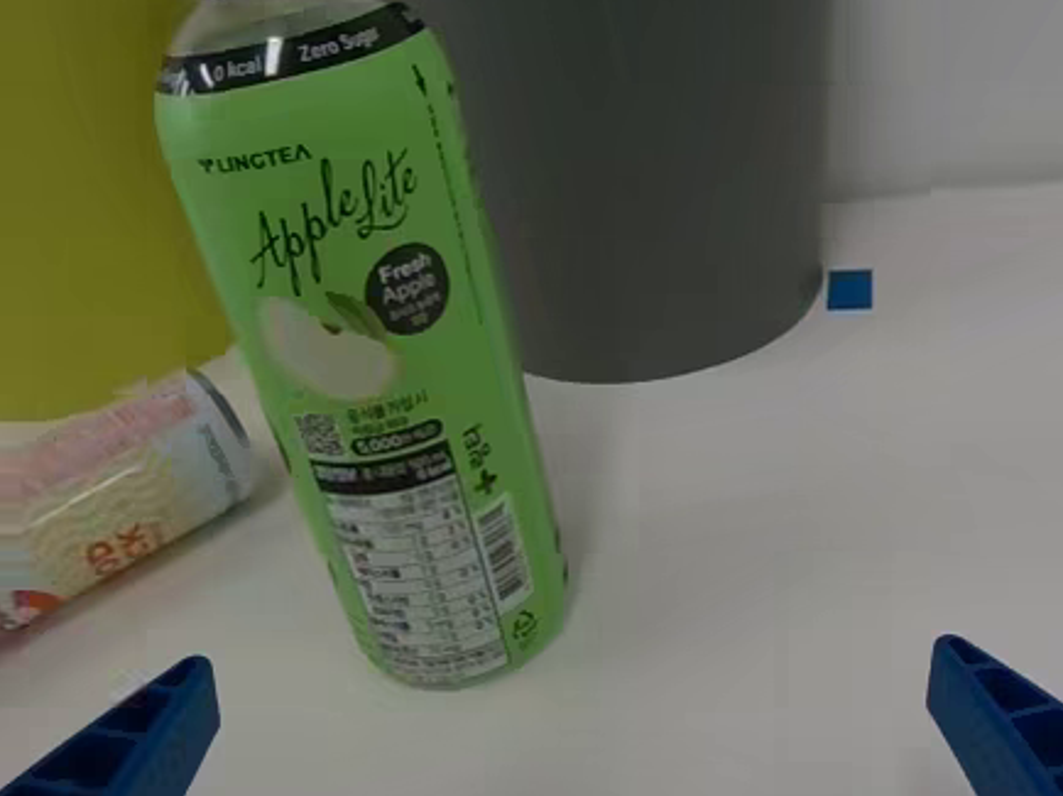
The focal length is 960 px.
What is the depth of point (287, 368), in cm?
20.6
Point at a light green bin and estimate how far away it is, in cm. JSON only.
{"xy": [77, 113], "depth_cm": 38.9}
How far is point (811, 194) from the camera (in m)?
0.376
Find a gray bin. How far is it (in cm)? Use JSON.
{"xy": [618, 3], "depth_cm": 29.4}
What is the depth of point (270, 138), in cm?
17.9
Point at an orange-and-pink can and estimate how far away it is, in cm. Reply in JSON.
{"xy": [101, 500], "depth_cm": 30.5}
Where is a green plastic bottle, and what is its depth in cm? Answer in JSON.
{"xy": [358, 287], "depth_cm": 19.5}
